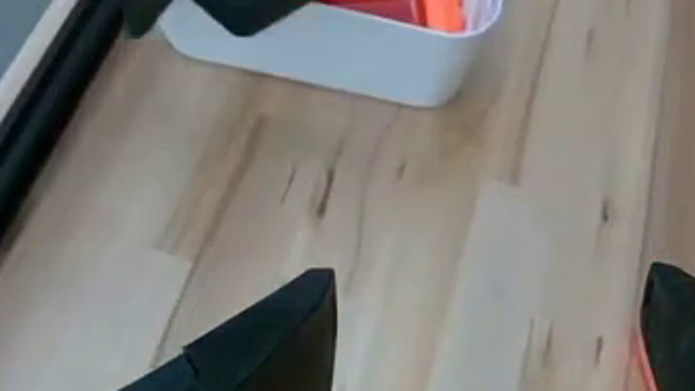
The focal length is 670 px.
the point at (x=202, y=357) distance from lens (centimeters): 7.6
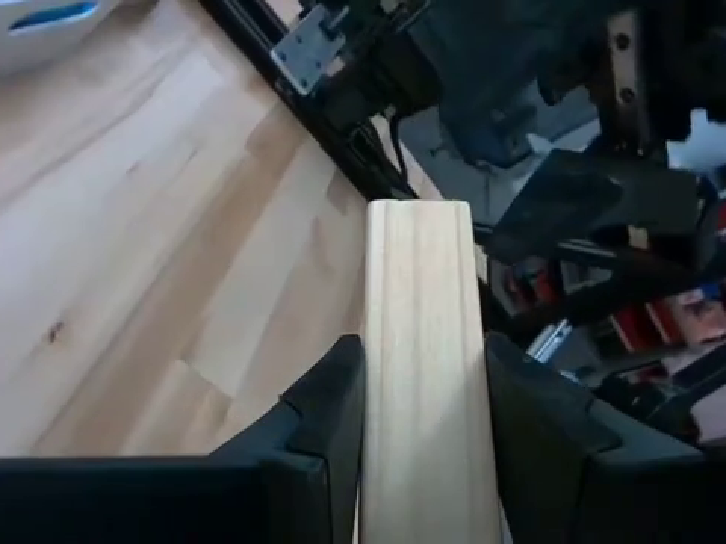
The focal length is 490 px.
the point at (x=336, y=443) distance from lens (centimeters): 6.4
